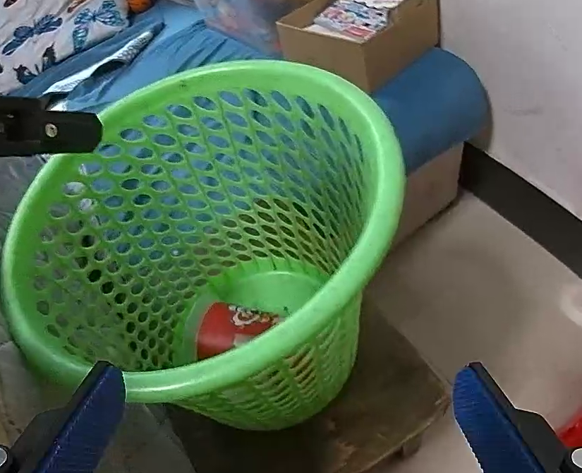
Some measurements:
**Less than 0.13 m between the lens and the spot at pixel (x=79, y=190)?**
No.

**Okay, the spot at pixel (x=190, y=459) versus the spot at pixel (x=17, y=212): which one's closer to the camera?**
spot at pixel (x=17, y=212)

**the depth at the spot at pixel (x=558, y=241) (metres)?**
0.817

**For the log: distance between the spot at pixel (x=558, y=241) and the spot at pixel (x=79, y=190) (metres)?**
0.901

**How far off is the spot at pixel (x=123, y=388) from whoever took this picture (metres)?**
0.104

